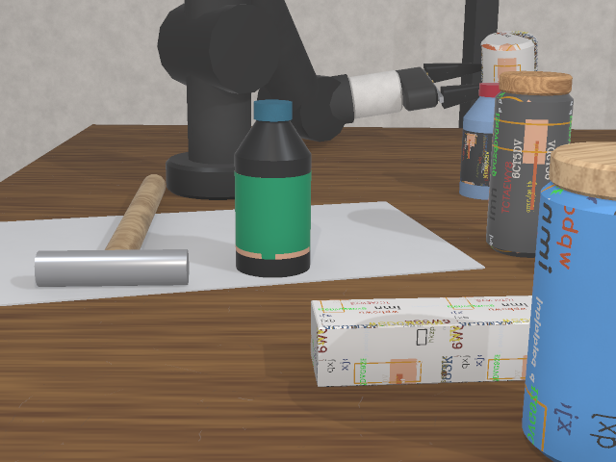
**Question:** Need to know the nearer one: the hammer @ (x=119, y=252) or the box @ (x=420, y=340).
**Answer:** the box

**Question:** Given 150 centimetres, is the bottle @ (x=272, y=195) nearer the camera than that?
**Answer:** yes

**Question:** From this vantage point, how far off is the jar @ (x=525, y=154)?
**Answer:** around 71.7 centimetres

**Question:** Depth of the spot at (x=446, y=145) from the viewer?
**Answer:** around 129.3 centimetres

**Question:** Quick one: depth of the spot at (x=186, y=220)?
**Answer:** around 84.9 centimetres

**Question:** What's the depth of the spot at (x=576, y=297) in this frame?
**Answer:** around 38.6 centimetres

